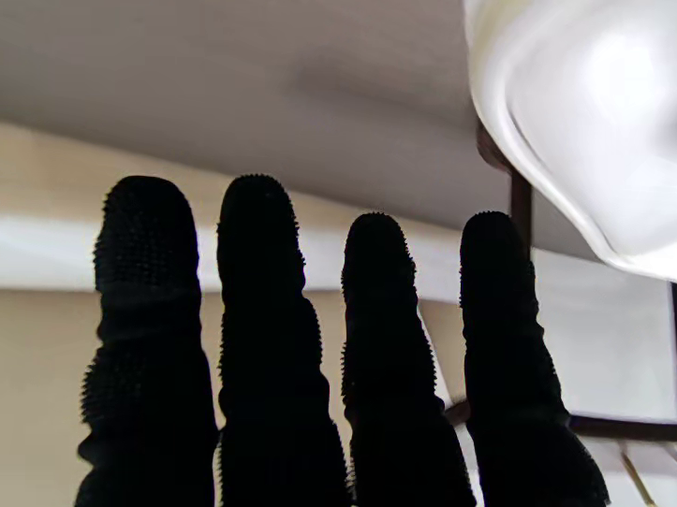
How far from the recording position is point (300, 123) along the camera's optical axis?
321 millimetres

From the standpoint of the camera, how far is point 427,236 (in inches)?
19.54

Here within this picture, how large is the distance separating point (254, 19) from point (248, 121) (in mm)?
101

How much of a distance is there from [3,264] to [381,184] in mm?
276

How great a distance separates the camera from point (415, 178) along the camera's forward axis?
0.390 meters

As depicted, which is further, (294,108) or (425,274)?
(425,274)

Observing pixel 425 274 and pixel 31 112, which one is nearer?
pixel 31 112

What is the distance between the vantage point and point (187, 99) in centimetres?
30.3

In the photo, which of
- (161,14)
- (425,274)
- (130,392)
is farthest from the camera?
(425,274)

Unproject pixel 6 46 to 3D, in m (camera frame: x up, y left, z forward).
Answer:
(0.108, 0.172, 0.267)

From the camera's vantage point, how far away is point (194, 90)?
0.962ft

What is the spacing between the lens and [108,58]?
0.269 meters

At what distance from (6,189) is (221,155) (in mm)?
149

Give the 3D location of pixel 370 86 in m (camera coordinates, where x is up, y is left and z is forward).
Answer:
(0.091, -0.018, 0.271)

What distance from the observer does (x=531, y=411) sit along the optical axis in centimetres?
10.4

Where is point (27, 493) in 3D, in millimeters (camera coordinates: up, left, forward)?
(-147, 191, 336)

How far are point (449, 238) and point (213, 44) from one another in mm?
323

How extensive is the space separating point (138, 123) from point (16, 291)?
0.147 m

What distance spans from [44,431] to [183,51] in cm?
26.1

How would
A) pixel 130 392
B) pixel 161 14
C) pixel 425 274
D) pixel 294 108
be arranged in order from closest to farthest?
pixel 130 392 < pixel 161 14 < pixel 294 108 < pixel 425 274

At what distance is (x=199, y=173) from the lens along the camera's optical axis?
408 millimetres

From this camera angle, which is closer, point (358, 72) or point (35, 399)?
point (358, 72)

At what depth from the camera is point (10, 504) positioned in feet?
1.085
